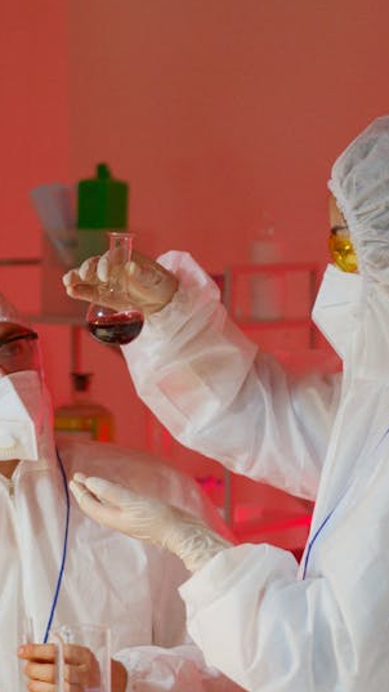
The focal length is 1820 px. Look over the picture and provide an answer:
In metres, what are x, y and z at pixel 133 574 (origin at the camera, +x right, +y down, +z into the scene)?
(-0.10, 0.36, 2.89)

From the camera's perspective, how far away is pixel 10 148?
4605 mm

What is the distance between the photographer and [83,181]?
4054mm

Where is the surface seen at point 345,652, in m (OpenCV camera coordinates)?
(0.18, 0.36, 2.11)

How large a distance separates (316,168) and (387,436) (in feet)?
7.17

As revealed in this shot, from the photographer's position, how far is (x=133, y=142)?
4.74 meters

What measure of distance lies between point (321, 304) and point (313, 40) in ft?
6.11

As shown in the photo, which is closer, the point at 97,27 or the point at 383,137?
the point at 383,137

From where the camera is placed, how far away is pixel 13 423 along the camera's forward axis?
2868 mm

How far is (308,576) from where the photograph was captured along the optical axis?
2.41 m

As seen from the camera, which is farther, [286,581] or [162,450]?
[162,450]

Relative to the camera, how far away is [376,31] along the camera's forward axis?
171 inches

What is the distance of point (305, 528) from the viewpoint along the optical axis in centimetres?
416

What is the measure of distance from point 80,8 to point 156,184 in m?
0.52

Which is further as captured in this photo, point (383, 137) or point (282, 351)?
point (282, 351)

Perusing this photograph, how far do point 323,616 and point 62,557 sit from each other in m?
0.85

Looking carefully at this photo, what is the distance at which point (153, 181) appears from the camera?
4712 mm

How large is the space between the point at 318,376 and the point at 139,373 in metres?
0.30

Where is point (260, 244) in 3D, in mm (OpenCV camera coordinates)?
(155, -237, 4244)

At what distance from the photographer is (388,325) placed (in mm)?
2419

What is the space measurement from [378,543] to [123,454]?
1011 mm
